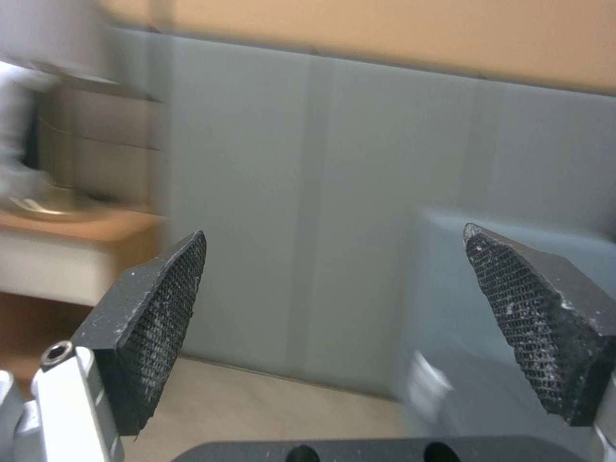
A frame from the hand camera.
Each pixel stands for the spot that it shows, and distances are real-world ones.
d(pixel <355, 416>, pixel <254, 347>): 0.400 meters
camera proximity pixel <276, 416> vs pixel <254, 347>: Pixel <276, 416>
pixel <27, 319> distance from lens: 1.038 meters
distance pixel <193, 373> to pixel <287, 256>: 0.462 meters
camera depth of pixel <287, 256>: 1.047 meters
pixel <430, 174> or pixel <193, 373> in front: Pixel <430, 174>
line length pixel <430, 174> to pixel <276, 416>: 0.741 meters
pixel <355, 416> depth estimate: 1.036 meters
